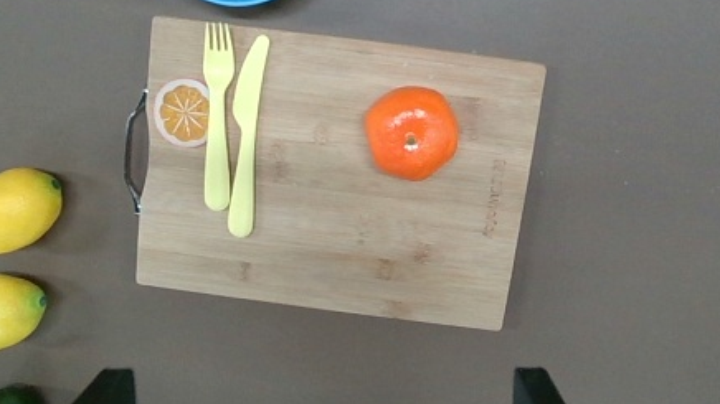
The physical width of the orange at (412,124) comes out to 68 millimeters.
